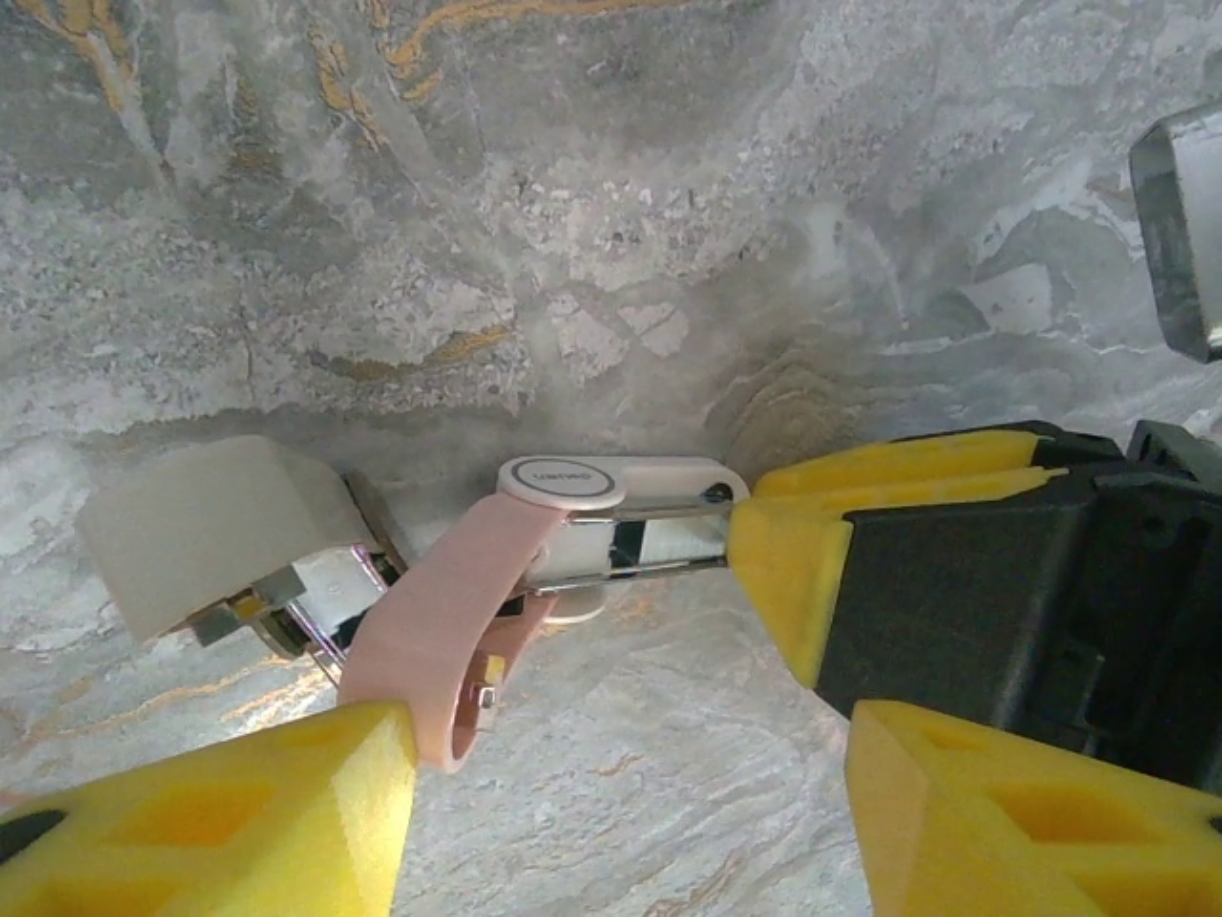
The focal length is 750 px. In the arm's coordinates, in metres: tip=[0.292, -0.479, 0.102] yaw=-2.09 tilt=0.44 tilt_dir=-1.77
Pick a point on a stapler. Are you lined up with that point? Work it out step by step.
Stapler: pixel (611, 488)
Where the gripper would land: (477, 517)
Gap right in the image ≈ 0.023 m
Gap up in the image ≈ 0.011 m
Image right, in the arm's axes = (cos(yaw), sin(yaw)) = (cos(-2.09), sin(-2.09)) = (-0.496, -0.868)
Image up, in the arm's axes = (-sin(yaw), cos(yaw)) = (0.868, -0.496)
Move = gap right * image right + gap up * image up = 0.023 * (-0.496, -0.868) + 0.011 * (0.868, -0.496) = (-0.002, -0.025) m
Target = tip + move = (0.292, -0.479) + (-0.002, -0.025) = (0.290, -0.504) m
Length of the move = sqrt((-0.002)^2 + (-0.025)^2) = 0.025 m
Lined up (within 0.02 m)? 0.025 >= 0.02, so no
